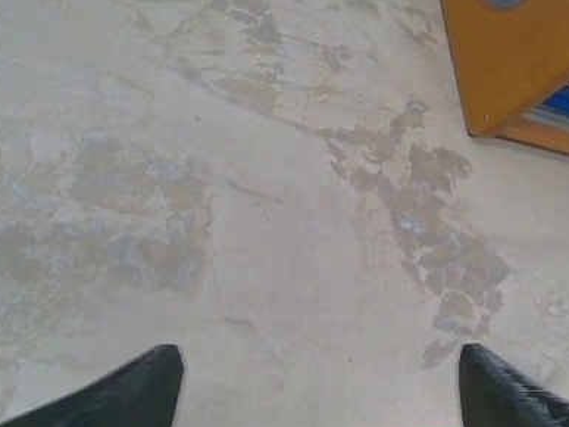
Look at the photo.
Which is at a greater distance from the camera, pixel 409,147 or pixel 241,314?
Pixel 409,147.
When you look at this photo, can you tell me which of the two, pixel 338,365 or pixel 468,30, is positioned farther away from the camera that took it?
Pixel 468,30.
What's the camera depth reading for pixel 140,200, in mm? No need to be exact.
315 mm.
Using depth, how far is pixel 409,147 from pixel 140,200, in mm? No need to be exact.
199 mm.
What's the 3D distance pixel 543,239 to pixel 338,365, in mm? No need to be exact.
221 mm.
In three-dimensional space, how far apart are pixel 241,314 and pixel 468,30, in mm? No need to be exact.
308 mm.
